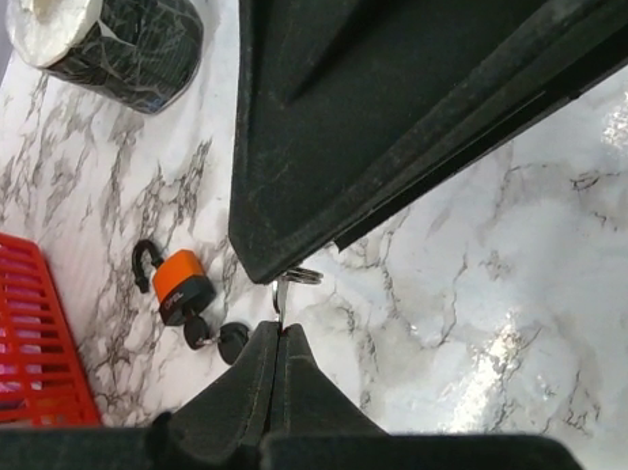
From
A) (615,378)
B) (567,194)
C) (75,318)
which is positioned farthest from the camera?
(75,318)

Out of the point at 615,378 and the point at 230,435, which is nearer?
the point at 230,435

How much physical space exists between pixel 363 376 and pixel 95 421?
9.72 inches

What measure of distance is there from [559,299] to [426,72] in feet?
0.762

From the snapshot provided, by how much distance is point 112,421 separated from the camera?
436 millimetres

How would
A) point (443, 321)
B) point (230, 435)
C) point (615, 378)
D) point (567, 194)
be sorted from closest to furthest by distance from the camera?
point (230, 435), point (615, 378), point (567, 194), point (443, 321)

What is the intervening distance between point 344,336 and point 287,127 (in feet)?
0.838

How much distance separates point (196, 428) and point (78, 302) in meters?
0.448

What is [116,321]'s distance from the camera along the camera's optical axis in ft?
1.464

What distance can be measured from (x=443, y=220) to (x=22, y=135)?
0.463m

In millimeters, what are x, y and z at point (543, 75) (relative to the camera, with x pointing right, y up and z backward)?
(28, 19, -66)

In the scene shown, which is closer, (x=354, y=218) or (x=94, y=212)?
(x=354, y=218)

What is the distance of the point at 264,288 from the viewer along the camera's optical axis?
371 millimetres

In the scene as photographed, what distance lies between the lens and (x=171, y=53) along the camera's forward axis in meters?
0.406

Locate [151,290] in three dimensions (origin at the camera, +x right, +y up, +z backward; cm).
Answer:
(-13.2, -4.5, -42.8)

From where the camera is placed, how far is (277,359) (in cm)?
11.2

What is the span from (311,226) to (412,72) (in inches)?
1.20

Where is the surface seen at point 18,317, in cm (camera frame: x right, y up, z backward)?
(-24.6, -6.8, -43.4)

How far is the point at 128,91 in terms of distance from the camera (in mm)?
409

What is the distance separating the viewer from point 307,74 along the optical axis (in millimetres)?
88

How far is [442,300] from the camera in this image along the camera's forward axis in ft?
1.002

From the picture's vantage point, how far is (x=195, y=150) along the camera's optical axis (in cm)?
42.1

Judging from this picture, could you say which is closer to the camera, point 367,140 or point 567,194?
point 367,140
